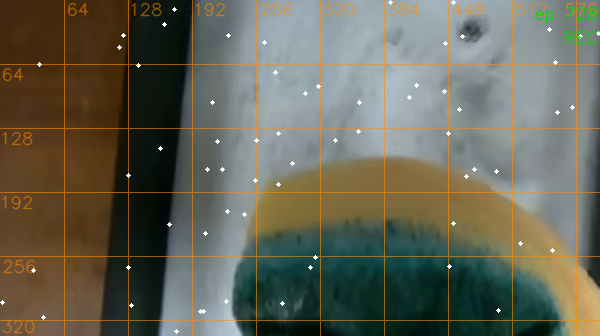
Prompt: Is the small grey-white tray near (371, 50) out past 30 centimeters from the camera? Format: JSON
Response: {"value": false}

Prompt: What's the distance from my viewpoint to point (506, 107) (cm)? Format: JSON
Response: {"value_cm": 23.0}

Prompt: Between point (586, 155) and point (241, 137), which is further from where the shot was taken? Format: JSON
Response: {"value": "point (241, 137)"}

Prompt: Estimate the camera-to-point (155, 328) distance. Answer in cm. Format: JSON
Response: {"value_cm": 25.9}

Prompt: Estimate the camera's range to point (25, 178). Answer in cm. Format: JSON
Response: {"value_cm": 28.5}

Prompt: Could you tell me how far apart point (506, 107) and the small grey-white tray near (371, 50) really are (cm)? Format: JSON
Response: {"value_cm": 6.2}

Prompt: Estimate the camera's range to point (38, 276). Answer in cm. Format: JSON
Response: {"value_cm": 27.9}

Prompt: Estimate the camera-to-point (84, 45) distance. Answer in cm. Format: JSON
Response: {"value_cm": 28.2}

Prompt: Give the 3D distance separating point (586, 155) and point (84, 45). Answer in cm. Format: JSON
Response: {"value_cm": 22.4}

